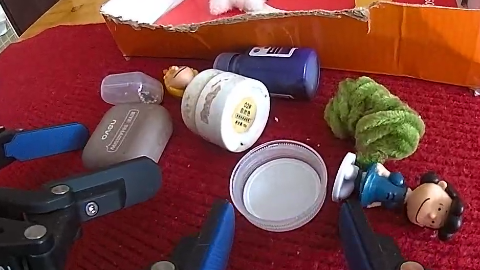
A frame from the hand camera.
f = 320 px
Question: From the camera's view, would pushing the black-haired figurine on its left side make it slide toward the white upturned lid?
Answer: no

Question: Counting pixel columns from the left edge, does the white upturned lid sit in a higher-numbered column than the black-haired figurine?
Answer: no

